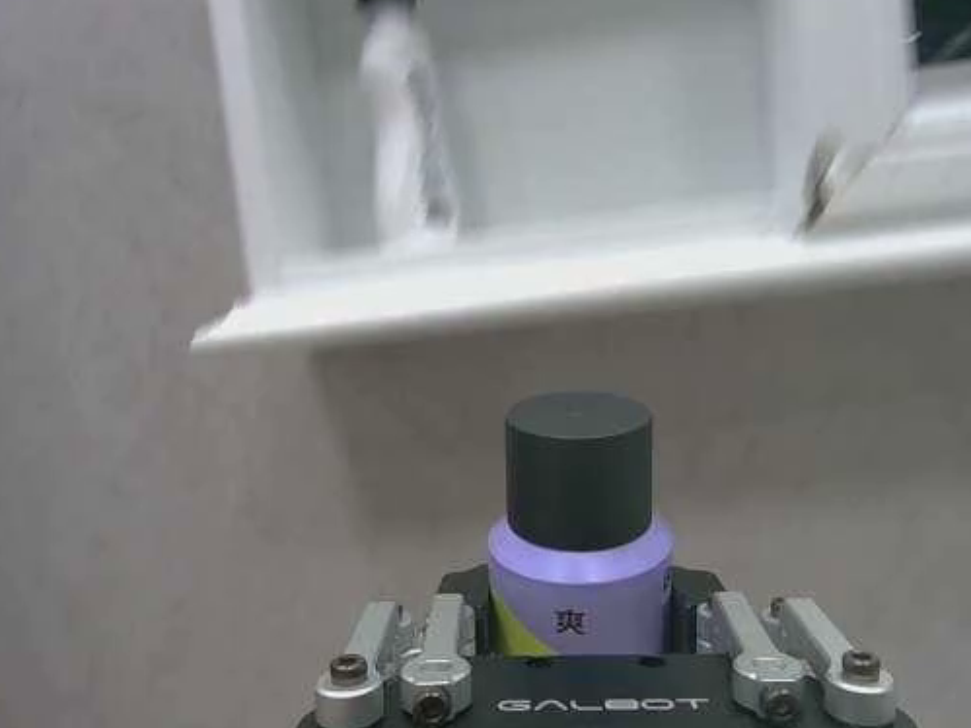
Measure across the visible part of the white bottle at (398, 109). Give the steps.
Real size ≈ 3.4 cm
Endpoints: (373, 113), (440, 105)
Apparent size = √((440 - 373)² + (113 - 105)²) = 67 px
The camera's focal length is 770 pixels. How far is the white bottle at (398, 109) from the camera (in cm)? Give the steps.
Distance = focal length × real size / apparent size = 770 × 3.4 / 67 = 39.1 cm
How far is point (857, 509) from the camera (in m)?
0.442
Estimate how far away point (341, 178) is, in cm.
45.4
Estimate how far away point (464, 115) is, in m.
0.447
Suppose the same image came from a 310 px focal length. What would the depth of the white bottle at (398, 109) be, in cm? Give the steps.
Distance = focal length × real size / apparent size = 310 × 3.4 / 67 = 15.7 cm
